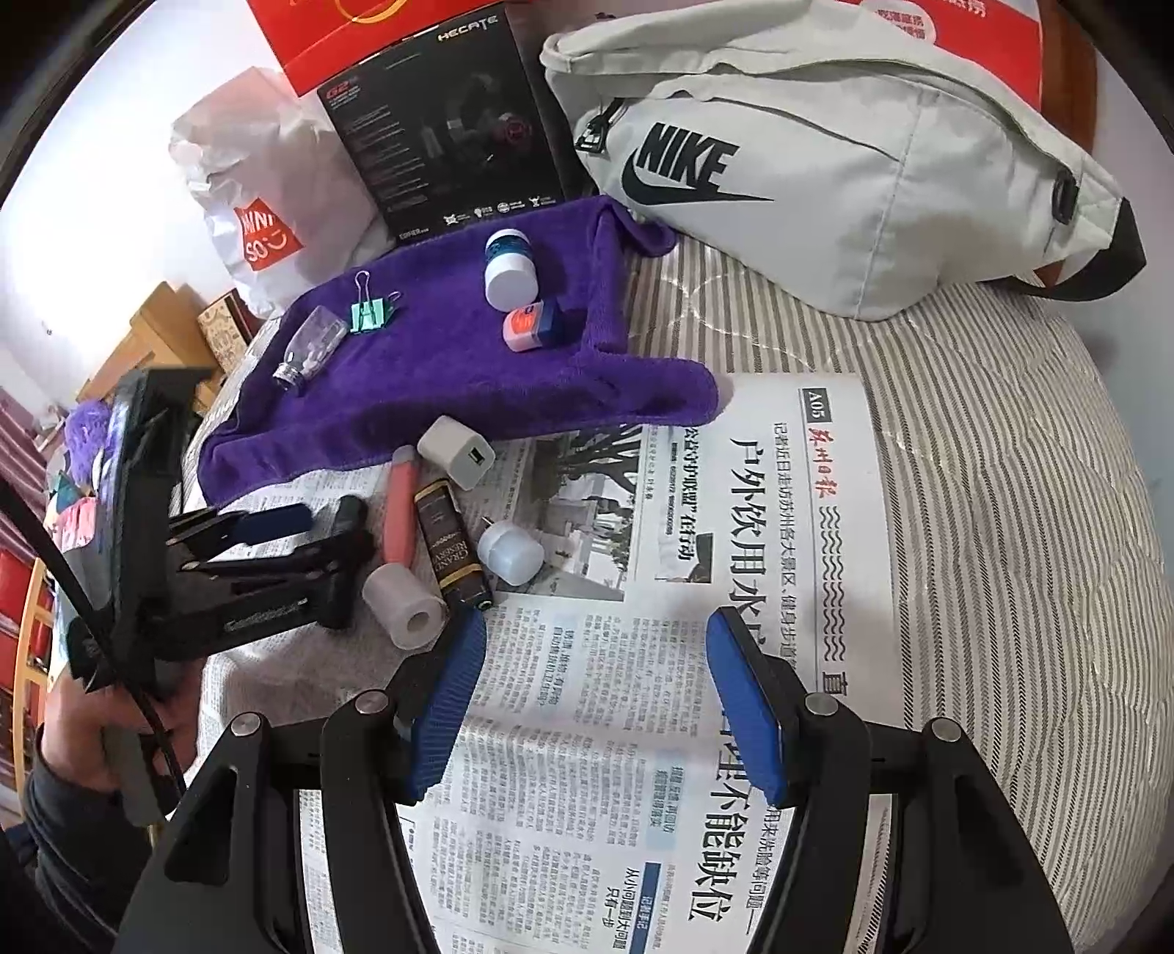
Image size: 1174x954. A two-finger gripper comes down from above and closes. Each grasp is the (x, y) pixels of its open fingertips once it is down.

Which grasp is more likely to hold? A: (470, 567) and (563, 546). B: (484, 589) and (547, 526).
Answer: B

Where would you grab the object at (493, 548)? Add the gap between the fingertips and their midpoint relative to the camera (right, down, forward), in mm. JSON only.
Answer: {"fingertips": [[467, 605], [561, 509]], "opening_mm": 61, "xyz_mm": [-37, 26, 199]}

